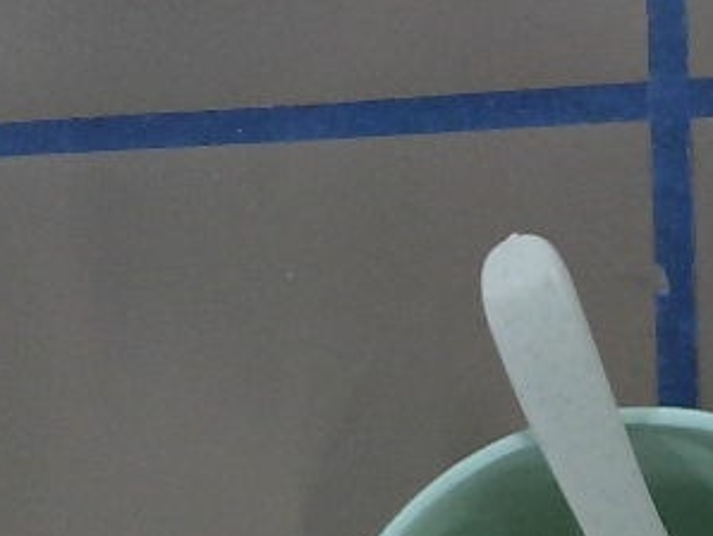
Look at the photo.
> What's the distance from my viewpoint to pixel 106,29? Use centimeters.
31.9
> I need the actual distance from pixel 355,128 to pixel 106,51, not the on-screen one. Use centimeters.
7.8
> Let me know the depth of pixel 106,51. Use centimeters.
31.8
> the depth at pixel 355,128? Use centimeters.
29.0
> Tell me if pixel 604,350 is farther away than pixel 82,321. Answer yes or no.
no
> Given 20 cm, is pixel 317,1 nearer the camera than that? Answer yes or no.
no
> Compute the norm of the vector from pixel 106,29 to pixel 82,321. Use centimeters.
8.1
